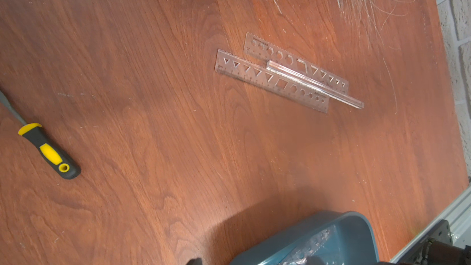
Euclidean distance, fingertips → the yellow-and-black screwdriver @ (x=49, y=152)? 0.238 m.
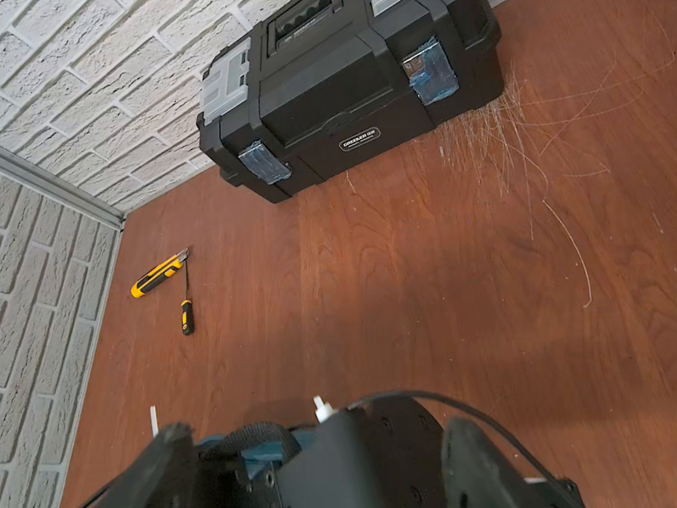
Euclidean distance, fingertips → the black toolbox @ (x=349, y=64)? 0.431 m.
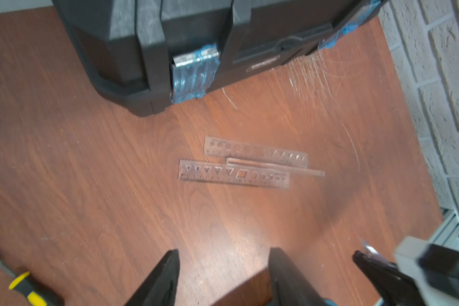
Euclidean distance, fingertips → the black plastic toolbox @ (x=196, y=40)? 0.152 m.
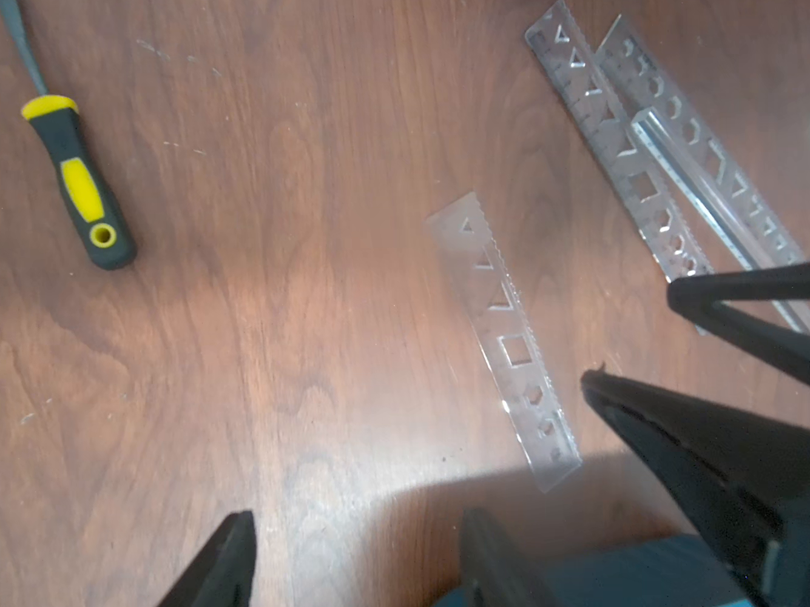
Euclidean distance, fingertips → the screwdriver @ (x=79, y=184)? 0.147 m.
